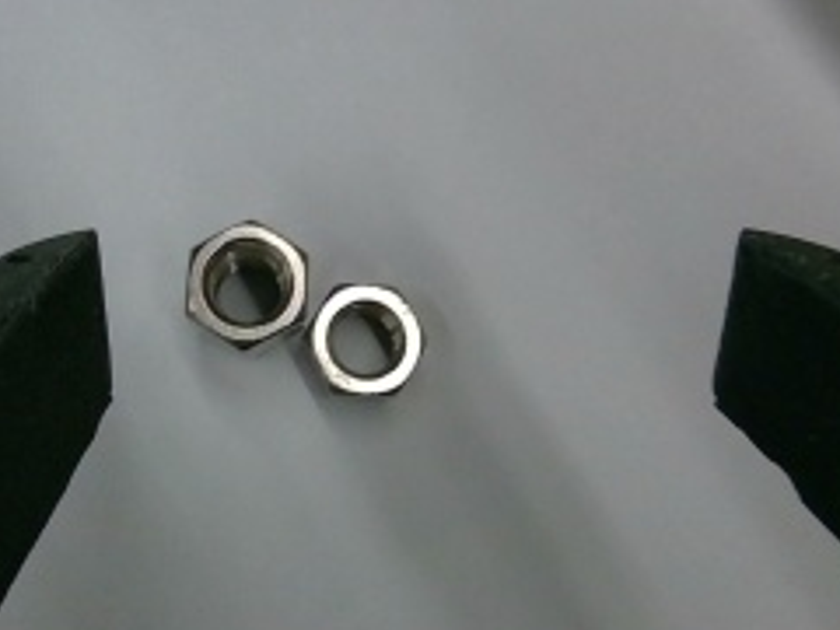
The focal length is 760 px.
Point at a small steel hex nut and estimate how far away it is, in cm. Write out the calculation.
Pixel: (250, 253)
Endpoints: (246, 222), (246, 348)
Size in pixels = 348 - 222 = 126 px
Physical size: about 2.4 cm
Depth = focal length * physical size / size in pixels = 760 * 2.4 / 126 = 14.5 cm
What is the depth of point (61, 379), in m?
0.086
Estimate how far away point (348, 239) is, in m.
0.160
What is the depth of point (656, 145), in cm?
17.2
